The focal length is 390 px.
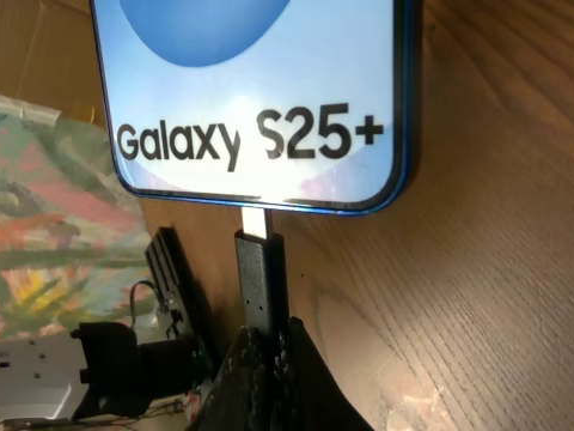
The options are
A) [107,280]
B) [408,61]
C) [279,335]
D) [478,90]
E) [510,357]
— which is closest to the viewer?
[408,61]

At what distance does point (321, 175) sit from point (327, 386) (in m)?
0.037

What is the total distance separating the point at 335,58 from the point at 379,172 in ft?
0.071

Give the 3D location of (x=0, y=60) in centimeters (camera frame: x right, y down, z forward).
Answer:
(-50.3, -27.3, 64.1)

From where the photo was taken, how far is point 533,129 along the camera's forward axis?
0.268 metres

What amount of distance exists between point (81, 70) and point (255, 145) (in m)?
0.793

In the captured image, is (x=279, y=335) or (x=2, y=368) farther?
(x=2, y=368)

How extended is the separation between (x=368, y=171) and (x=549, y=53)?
271 mm

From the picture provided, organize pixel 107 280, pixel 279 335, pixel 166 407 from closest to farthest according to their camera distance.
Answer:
pixel 279 335, pixel 166 407, pixel 107 280

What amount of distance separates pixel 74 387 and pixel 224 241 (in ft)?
0.747

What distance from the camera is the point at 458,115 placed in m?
0.303

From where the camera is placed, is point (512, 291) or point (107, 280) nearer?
point (512, 291)

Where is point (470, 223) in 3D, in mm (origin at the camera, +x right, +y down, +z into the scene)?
(132, 6, 290)

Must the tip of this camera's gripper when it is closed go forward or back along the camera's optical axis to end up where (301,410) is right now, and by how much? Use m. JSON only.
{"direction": "back", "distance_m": 0.035}

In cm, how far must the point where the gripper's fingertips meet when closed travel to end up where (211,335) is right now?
40.9

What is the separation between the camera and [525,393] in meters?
0.257

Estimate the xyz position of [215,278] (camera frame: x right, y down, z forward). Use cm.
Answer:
(-9.2, 8.1, 49.6)

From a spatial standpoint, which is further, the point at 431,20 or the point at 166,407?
the point at 166,407

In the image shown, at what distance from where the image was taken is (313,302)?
0.381 metres

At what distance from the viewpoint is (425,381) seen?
30.0 centimetres

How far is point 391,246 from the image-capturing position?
0.331 metres

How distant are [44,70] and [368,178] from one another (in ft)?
2.675

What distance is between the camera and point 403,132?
66mm

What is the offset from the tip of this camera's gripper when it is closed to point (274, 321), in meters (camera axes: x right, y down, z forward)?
(0.004, -0.010, -0.006)

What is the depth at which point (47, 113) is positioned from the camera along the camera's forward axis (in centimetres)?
74.3

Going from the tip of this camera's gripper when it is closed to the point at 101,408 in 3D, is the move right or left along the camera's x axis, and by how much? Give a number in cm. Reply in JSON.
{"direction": "left", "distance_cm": 16.5}

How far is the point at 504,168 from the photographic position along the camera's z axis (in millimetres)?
278
